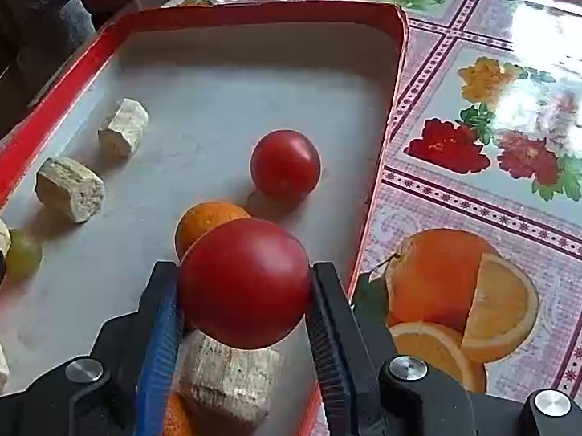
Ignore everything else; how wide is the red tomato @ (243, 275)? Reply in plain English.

To grasp the red tomato @ (243, 275), the gripper must open about 30mm.

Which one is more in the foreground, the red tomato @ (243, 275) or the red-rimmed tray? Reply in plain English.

Between the red tomato @ (243, 275) and the red-rimmed tray, the one more in the foreground is the red tomato.

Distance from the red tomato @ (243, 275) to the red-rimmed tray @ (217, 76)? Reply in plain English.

A string stretched from the red-rimmed tray @ (217, 76) to the red tomato @ (243, 275) would measure 217mm.

